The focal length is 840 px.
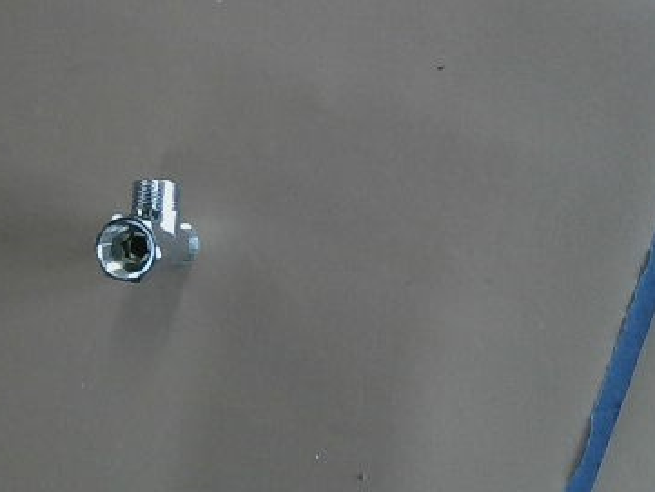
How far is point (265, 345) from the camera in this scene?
367 millimetres

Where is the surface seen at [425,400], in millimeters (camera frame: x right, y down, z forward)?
(41, 65, 357)

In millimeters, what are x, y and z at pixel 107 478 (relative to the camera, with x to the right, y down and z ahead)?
(-98, 103, 380)

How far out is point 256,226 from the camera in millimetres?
365

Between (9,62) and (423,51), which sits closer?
(423,51)

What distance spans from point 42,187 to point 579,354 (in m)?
0.245

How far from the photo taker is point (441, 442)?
35.6 centimetres

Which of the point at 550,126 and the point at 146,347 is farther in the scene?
the point at 146,347

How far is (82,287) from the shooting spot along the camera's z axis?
1.242 ft

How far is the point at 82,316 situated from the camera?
0.379 m

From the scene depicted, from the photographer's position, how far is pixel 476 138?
13.72 inches

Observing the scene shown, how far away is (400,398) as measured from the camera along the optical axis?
0.358 metres

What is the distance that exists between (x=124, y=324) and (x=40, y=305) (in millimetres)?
40

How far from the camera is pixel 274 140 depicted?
362 mm

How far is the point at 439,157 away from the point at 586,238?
69 millimetres

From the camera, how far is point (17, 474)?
1.270ft

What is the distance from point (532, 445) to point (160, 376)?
0.531 ft

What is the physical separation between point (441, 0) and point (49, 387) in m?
0.243

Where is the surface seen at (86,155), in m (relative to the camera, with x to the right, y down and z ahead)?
(-0.108, -0.041, 0.376)

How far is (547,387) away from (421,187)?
3.81 inches

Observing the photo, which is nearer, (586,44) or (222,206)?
(586,44)
